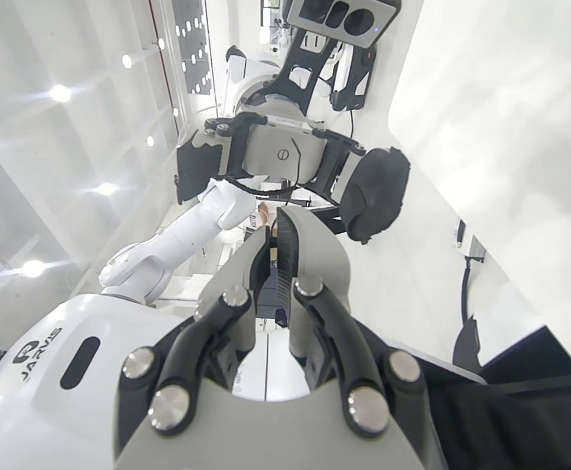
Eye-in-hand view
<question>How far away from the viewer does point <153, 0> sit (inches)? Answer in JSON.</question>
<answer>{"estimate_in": 213.0}</answer>
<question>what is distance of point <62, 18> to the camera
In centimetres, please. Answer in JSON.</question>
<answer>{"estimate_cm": 395.6}</answer>
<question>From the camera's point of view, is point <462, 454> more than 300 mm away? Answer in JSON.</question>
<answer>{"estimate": true}</answer>
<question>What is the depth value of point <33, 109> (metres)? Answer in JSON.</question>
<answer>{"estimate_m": 3.811}</answer>
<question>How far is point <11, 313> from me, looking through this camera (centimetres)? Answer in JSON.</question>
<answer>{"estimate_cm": 399.1}</answer>
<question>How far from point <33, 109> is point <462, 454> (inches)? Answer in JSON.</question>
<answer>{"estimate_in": 231.4}</answer>
